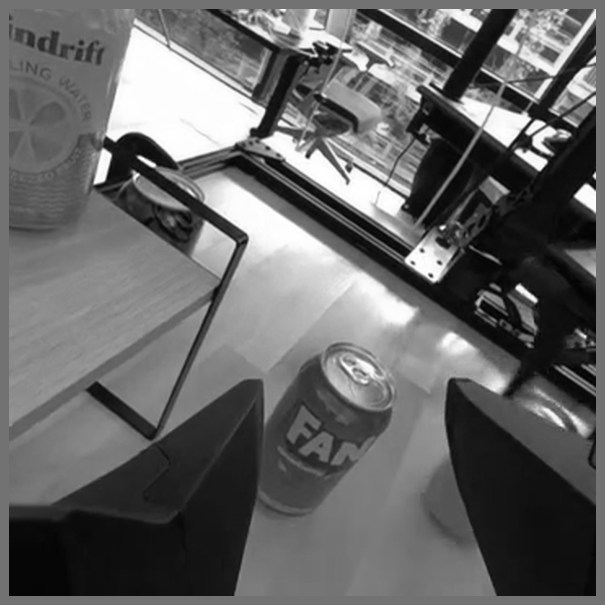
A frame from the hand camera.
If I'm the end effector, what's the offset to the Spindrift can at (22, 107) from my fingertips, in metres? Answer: The move is 0.122 m to the left, 0.059 m up and 0.125 m forward.
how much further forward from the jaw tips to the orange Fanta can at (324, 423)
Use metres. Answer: 0.173 m forward.
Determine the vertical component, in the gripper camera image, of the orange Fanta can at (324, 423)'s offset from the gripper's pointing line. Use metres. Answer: Around 0.115 m down, I think.
